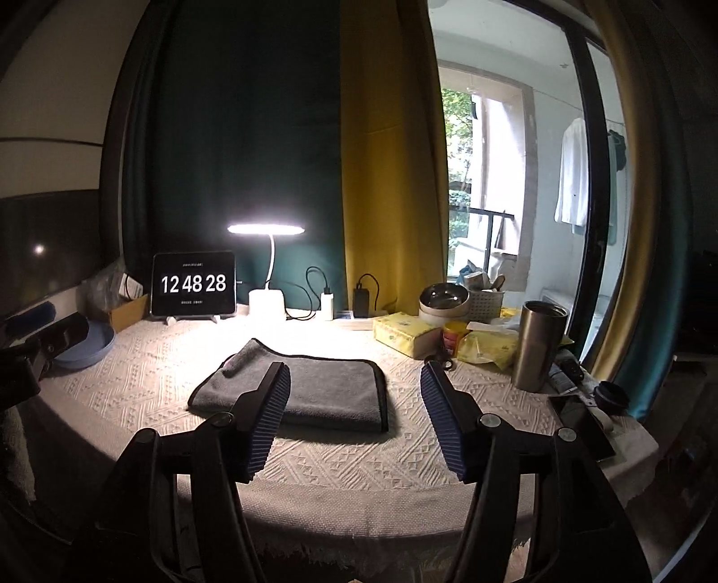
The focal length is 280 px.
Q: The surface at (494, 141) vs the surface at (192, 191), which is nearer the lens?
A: The surface at (192, 191).
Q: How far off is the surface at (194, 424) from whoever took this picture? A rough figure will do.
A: 316 millimeters.
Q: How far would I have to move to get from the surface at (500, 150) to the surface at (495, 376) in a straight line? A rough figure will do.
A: 2600 millimeters.
